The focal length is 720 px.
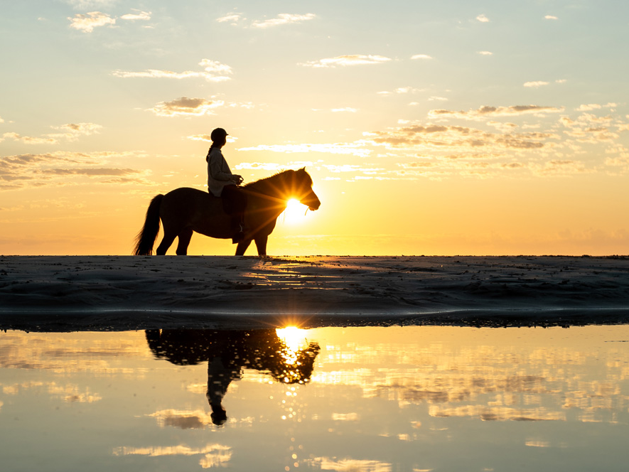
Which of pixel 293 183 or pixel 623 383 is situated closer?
pixel 623 383

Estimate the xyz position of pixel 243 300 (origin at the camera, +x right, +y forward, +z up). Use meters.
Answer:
(-1.25, 12.66, -1.13)

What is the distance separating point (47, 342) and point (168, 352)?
1.71 m

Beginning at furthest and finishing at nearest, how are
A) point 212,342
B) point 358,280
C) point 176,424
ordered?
1. point 358,280
2. point 212,342
3. point 176,424

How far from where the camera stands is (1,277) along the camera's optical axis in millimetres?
14568

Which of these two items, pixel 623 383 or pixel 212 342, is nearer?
pixel 623 383

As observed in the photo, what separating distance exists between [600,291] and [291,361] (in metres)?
10.3

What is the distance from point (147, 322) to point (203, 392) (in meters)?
5.52

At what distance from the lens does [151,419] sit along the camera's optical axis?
4667 mm

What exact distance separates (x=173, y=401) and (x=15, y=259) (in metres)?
15.8

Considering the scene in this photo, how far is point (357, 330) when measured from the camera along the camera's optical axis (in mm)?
9990

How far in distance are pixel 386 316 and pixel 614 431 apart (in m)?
7.61

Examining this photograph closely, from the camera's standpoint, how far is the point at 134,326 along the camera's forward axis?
10226mm

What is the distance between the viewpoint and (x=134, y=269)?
50.6ft

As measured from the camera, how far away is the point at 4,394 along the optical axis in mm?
5423

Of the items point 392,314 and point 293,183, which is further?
point 293,183

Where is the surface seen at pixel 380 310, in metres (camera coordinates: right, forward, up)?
(1.16, 12.65, -1.31)

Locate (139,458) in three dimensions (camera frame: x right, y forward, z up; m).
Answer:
(-0.92, 3.79, -1.17)

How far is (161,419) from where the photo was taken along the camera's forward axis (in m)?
4.67

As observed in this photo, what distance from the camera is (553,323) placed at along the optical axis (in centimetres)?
1116

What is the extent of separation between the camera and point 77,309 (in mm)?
12586

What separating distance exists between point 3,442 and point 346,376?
299 cm

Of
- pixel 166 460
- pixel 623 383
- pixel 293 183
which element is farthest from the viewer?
pixel 293 183
